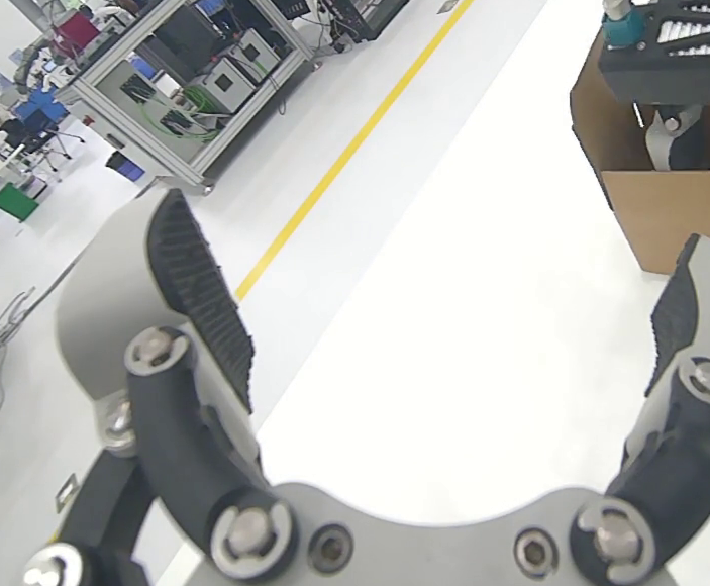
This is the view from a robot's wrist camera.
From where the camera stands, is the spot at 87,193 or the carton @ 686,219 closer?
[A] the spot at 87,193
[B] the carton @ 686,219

[B] the carton @ 686,219

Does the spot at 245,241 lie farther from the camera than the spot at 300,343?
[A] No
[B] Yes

[B] Yes

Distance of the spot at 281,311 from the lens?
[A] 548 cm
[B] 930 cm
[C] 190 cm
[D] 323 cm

[C] 190 cm

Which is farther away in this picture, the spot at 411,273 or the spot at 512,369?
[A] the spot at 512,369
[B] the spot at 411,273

[B] the spot at 411,273

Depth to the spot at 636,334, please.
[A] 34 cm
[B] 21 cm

[A] 34 cm

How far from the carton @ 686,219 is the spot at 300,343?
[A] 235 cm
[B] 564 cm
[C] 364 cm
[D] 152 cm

[D] 152 cm

